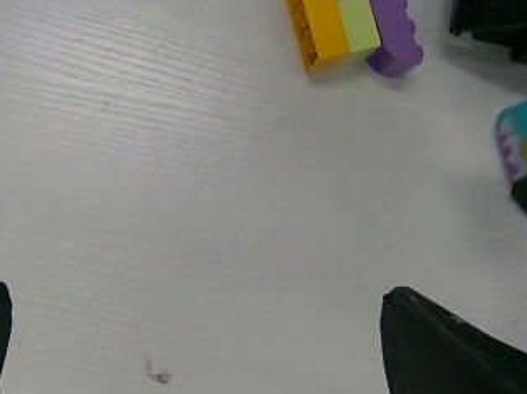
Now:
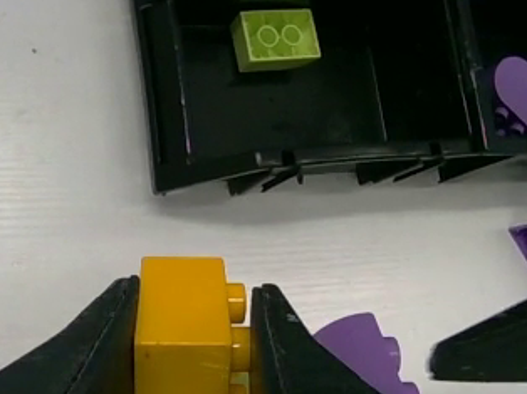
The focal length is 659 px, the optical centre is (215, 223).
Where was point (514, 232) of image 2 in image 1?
out of view
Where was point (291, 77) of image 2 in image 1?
out of view
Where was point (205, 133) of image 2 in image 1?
[504, 0]
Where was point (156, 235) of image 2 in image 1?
[435, 76]
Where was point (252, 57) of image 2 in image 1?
out of view
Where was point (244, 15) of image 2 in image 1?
out of view
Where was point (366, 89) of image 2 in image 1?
out of view
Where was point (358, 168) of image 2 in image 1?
out of view
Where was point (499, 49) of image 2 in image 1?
out of view
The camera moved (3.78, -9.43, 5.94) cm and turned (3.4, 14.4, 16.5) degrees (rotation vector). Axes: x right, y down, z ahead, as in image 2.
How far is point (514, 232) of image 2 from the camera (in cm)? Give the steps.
Same point in image 1: out of view, so can't triangulate
Estimated depth: about 45.3 cm
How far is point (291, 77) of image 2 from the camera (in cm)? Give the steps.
Same point in image 1: out of view, so can't triangulate
Estimated depth: about 42.0 cm
